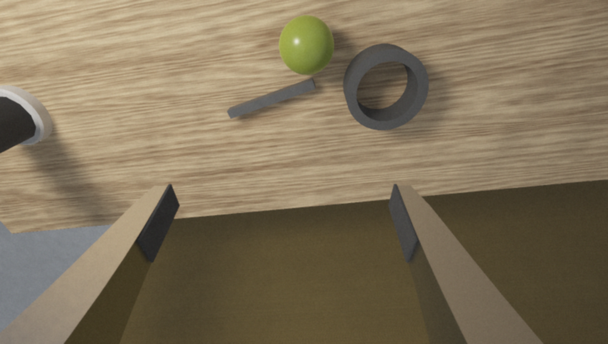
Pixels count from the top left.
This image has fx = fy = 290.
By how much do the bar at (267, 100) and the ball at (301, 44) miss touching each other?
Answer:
~1.5cm
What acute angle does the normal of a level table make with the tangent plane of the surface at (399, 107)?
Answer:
~0°
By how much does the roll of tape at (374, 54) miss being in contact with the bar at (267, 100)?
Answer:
~3.9cm
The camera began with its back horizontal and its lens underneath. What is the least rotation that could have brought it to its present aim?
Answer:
~32°
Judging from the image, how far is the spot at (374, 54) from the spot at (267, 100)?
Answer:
~15.5cm
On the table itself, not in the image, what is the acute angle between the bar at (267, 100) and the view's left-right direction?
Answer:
~20°
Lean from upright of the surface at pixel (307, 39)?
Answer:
~70°
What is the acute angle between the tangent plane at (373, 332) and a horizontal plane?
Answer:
~90°
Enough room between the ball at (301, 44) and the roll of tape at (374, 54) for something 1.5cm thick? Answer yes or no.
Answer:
yes
